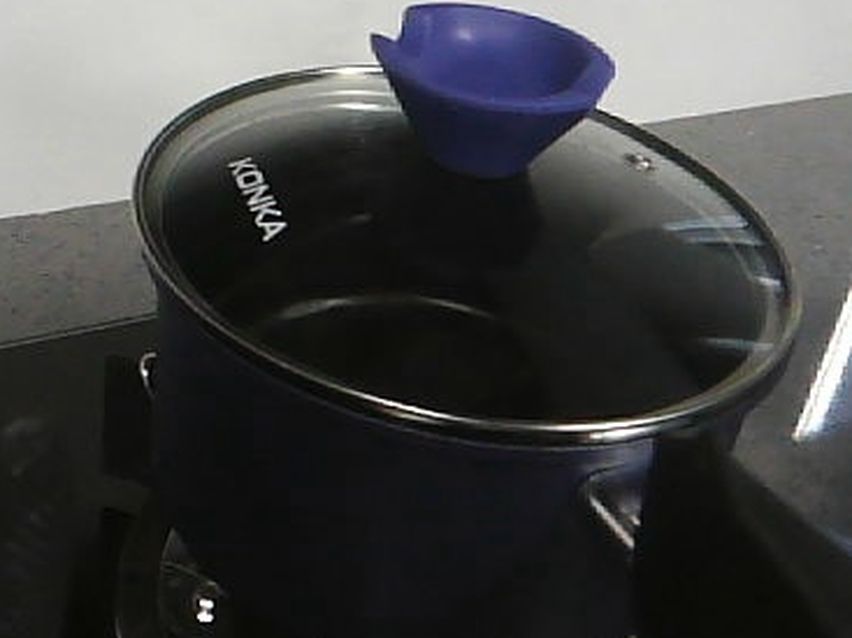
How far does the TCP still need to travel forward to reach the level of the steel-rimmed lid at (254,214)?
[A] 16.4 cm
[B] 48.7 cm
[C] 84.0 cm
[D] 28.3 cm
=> A
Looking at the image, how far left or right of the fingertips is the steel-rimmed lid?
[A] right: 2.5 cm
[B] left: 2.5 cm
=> B
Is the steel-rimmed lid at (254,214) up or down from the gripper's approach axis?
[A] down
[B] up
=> A
